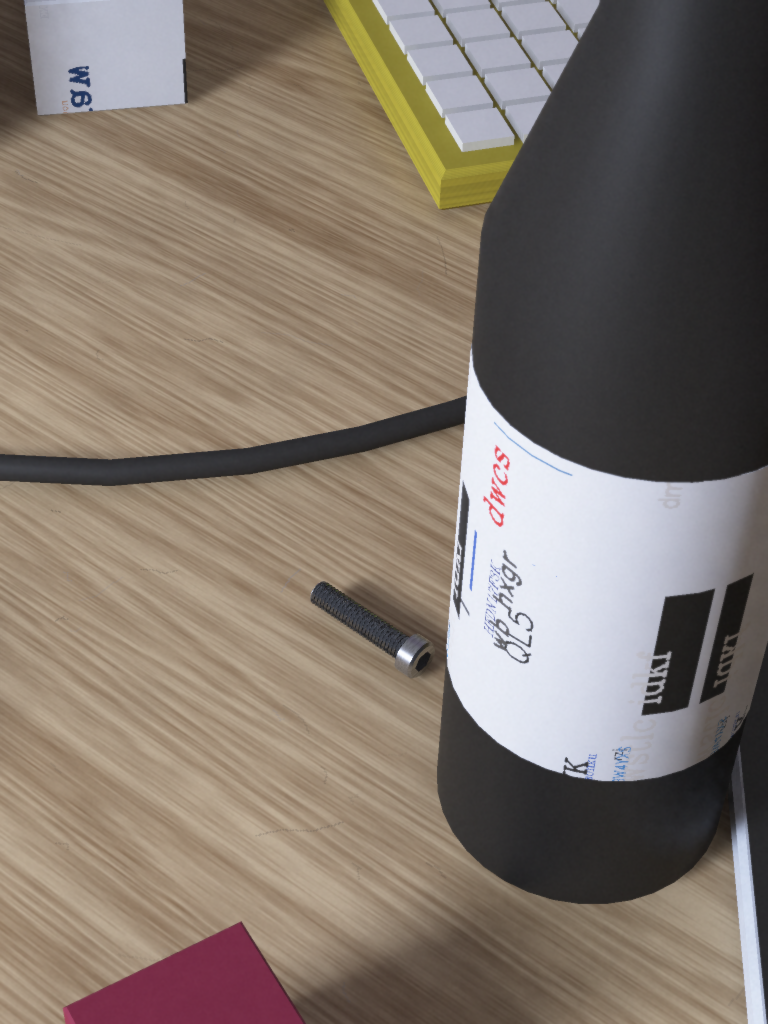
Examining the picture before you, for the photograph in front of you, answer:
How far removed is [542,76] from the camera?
21.98 inches

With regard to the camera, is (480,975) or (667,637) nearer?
(667,637)

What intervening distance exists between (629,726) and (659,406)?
0.075 meters

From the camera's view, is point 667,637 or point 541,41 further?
point 541,41

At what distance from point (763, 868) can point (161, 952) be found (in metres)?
0.119

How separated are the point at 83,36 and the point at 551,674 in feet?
1.014

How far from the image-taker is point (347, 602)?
40.5cm

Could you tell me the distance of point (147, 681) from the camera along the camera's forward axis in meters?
0.397

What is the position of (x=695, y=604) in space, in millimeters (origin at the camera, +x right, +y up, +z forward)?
(52, -15, 299)

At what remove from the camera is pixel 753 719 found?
15.09 inches

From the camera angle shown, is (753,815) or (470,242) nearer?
(753,815)

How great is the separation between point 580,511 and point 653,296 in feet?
0.139

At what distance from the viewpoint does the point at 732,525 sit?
0.945 feet

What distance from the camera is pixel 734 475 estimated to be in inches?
11.02

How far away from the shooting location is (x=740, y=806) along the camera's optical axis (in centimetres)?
36.8

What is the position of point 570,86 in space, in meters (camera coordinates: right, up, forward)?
(0.027, 0.062, 0.261)

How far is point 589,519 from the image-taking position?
0.287 m
